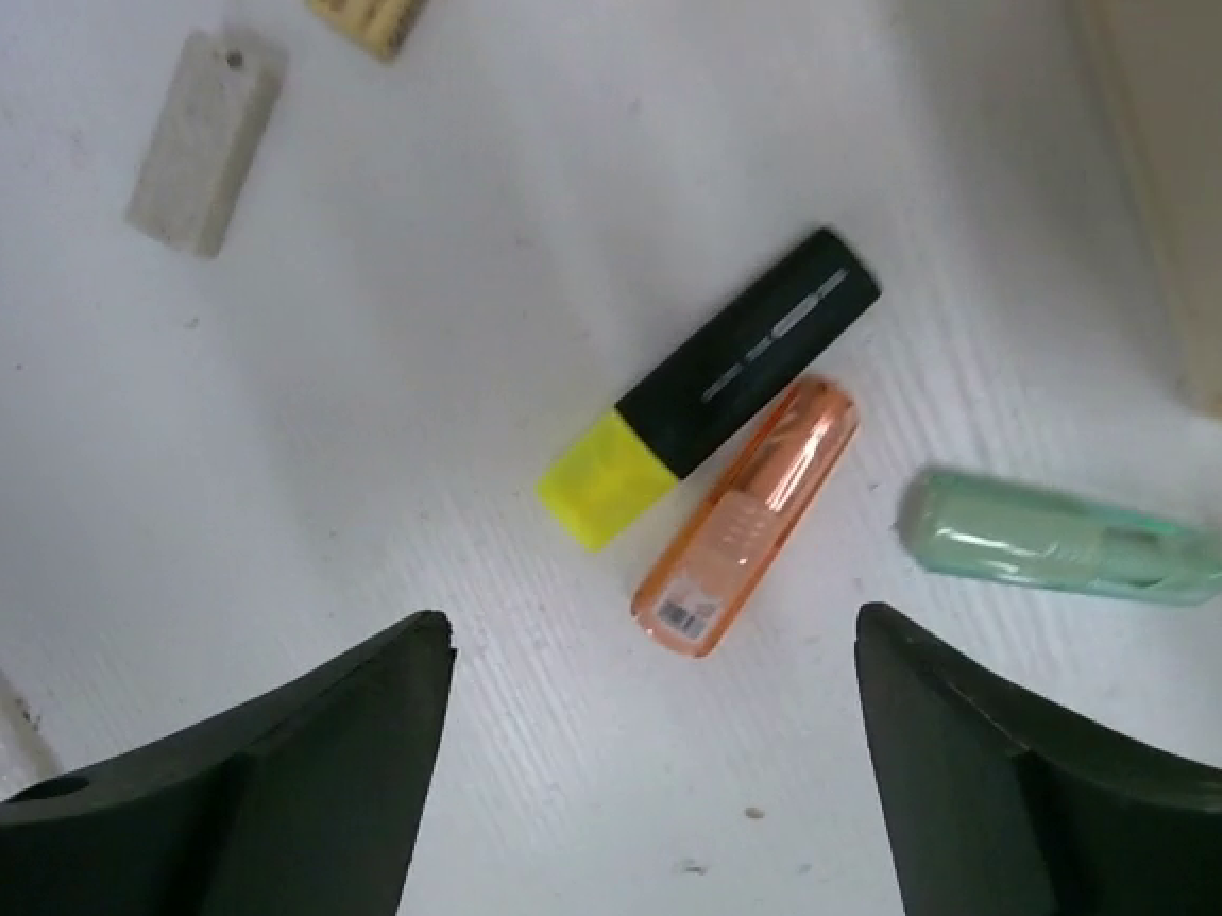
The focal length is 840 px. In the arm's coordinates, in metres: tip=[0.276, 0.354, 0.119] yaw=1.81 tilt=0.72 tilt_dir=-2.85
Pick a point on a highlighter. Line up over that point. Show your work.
Highlighter: pixel (742, 360)
Spot straight below the gripper: (679, 539)
Gap right in the picture ≈ 0.017 m
Gap up in the picture ≈ 0.048 m
Picture right, in the arm's axes = (cos(yaw), sin(yaw)) = (cos(1.81), sin(1.81)) = (-0.237, 0.972)
Picture up, in the arm's axes = (-sin(yaw), cos(yaw)) = (-0.972, -0.237)
Move = gap right · picture right + gap up · picture up = 0.017 · (-0.237, 0.972) + 0.048 · (-0.972, -0.237) = (-0.051, 0.005) m
Target = tip + move = (0.276, 0.354) + (-0.051, 0.005) = (0.225, 0.359) m
Length of the move = √((-0.051)² + 0.005²) = 0.051 m
Lined up already (within 0.02 m)? 0.051 ≥ 0.02, so no
